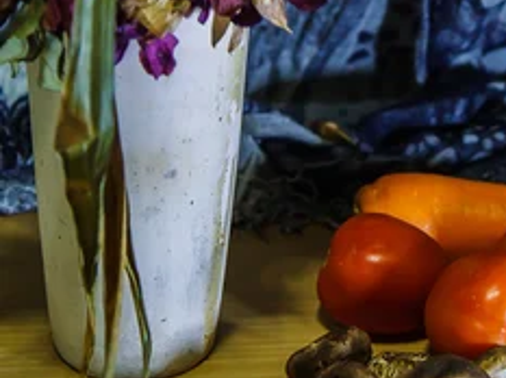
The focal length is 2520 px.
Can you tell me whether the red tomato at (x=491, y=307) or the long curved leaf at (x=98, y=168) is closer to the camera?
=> the long curved leaf
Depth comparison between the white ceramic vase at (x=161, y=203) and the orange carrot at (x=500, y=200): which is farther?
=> the orange carrot
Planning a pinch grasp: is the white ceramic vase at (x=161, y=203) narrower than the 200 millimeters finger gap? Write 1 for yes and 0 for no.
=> 1
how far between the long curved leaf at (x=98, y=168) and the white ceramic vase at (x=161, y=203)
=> 148 millimeters
